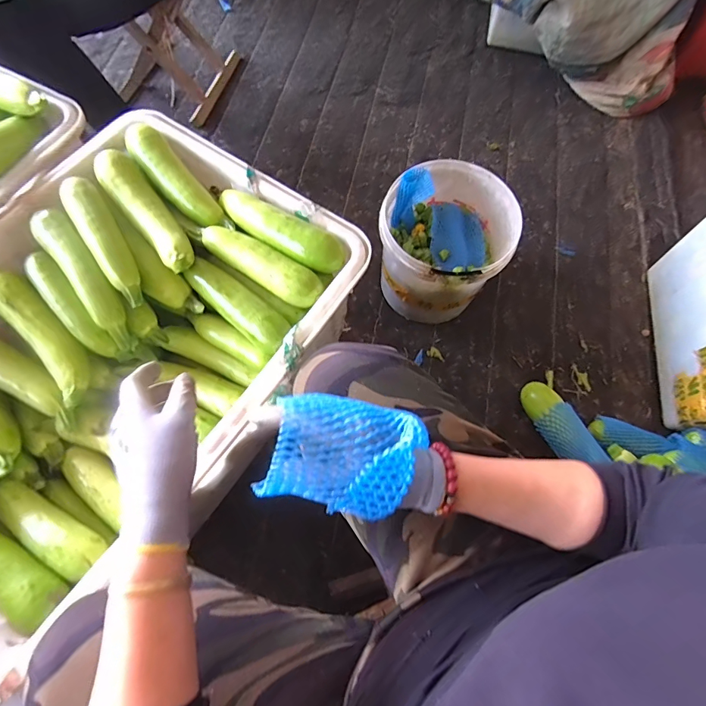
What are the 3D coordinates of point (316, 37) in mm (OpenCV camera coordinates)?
(-118, -1011, 1355)

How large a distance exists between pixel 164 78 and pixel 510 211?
1.141 metres

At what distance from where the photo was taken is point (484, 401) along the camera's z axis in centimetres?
90.8

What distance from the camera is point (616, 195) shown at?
1.145 metres

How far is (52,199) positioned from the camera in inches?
25.73

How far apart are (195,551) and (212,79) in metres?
1.298

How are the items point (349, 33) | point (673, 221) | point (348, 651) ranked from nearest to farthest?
point (348, 651)
point (673, 221)
point (349, 33)

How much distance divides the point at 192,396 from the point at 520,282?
2.770 feet

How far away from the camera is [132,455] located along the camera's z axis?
352mm

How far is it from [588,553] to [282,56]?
1.509m

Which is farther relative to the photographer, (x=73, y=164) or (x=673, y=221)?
(x=673, y=221)

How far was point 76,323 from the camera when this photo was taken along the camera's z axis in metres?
0.619

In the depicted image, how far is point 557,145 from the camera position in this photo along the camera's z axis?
3.947 feet

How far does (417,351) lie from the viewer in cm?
94.4

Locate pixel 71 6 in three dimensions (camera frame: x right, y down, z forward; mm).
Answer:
(-583, -718, 876)

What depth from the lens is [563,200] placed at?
1103 mm

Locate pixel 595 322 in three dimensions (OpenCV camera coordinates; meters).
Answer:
(0.559, -0.071, 0.976)

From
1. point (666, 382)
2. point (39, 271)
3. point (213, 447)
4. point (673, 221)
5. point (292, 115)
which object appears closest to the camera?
point (213, 447)

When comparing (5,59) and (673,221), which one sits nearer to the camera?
(5,59)

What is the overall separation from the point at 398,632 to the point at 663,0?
1555 millimetres

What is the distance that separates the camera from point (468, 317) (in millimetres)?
962

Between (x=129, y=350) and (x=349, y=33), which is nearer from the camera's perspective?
(x=129, y=350)

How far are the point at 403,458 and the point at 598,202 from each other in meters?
1.115
